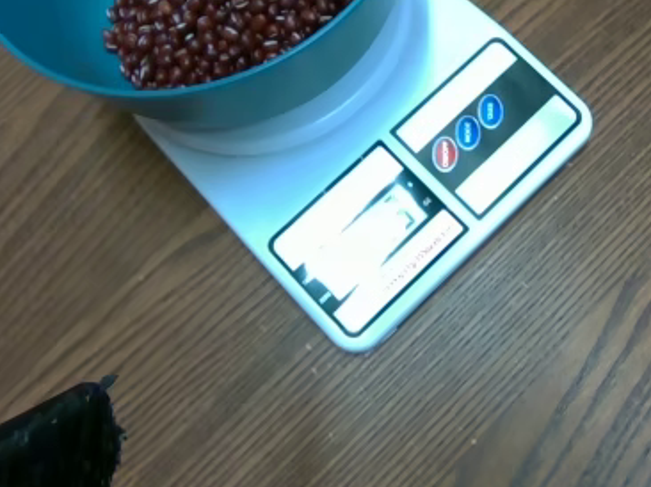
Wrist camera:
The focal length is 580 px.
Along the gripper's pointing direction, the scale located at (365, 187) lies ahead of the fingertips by 0.160 m.
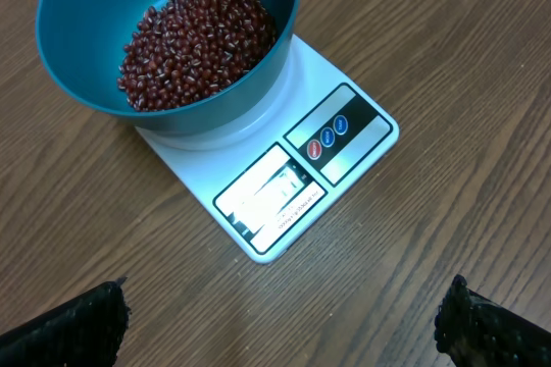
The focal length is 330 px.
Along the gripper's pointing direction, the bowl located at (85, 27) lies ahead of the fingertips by 0.188 m.
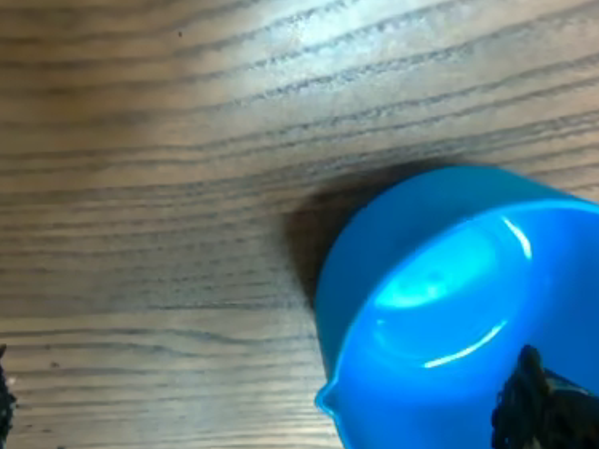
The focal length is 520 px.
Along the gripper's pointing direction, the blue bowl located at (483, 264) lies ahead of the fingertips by 0.066 m.
